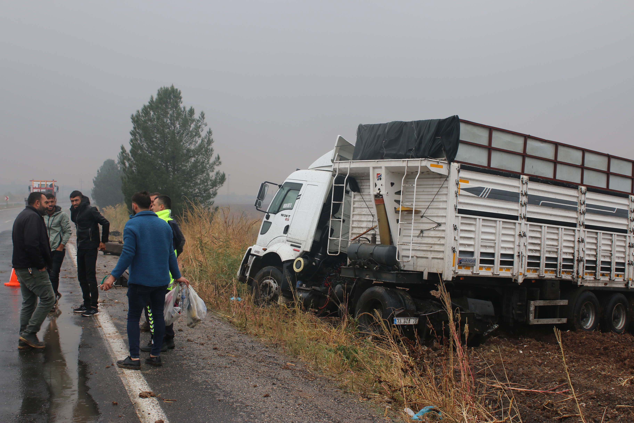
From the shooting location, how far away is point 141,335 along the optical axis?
6.07 metres

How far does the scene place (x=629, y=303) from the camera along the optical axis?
9.70 m

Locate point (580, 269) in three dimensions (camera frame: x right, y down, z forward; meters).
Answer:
(4.60, 1.01, 8.31)

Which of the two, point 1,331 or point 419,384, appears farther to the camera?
point 1,331

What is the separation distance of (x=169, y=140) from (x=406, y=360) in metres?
23.0

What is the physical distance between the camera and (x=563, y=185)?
805cm

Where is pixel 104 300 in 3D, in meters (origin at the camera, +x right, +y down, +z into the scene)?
(-3.75, 1.57, 8.41)

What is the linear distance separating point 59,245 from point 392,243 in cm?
529

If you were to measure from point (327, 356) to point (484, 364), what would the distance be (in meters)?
2.11

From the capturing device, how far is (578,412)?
13.8 ft

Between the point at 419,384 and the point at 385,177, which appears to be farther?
the point at 385,177

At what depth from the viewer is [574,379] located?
5.35m

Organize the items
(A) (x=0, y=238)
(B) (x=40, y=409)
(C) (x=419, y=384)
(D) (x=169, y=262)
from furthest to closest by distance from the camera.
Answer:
(A) (x=0, y=238) → (D) (x=169, y=262) → (C) (x=419, y=384) → (B) (x=40, y=409)

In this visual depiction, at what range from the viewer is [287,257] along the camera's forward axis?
870 cm

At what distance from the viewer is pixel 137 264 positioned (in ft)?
15.7

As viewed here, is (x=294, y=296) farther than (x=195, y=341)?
Yes

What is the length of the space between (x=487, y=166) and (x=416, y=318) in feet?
8.16

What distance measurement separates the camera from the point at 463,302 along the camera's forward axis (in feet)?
22.7

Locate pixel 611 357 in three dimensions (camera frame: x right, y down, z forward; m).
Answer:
(4.19, 2.08, 6.77)

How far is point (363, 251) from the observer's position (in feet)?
24.1

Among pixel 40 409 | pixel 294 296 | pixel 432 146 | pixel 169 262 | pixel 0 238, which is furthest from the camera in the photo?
pixel 0 238

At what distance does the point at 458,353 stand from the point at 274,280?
5.27 meters

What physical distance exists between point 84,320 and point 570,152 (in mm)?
8286
